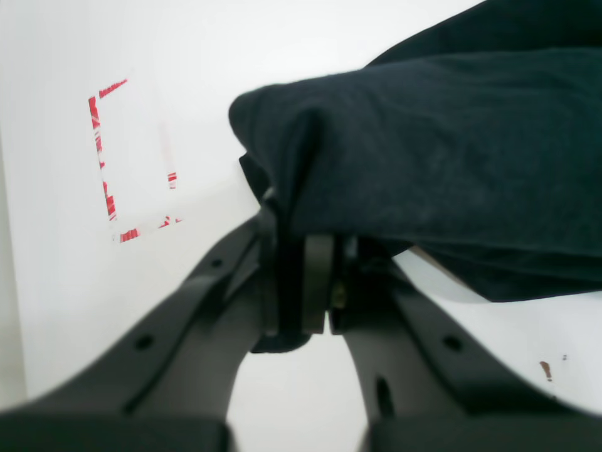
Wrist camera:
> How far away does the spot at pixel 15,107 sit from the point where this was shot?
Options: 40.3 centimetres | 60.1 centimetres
40.3 centimetres
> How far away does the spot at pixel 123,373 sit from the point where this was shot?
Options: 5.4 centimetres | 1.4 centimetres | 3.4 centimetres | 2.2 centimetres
5.4 centimetres
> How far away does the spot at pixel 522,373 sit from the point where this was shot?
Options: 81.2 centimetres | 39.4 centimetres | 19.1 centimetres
19.1 centimetres
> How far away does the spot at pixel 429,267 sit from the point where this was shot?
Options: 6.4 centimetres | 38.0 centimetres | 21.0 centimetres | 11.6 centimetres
21.0 centimetres
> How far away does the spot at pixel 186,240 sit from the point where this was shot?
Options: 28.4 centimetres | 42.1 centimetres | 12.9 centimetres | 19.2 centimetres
28.4 centimetres
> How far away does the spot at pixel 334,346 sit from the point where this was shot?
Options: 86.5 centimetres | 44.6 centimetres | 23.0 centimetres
23.0 centimetres
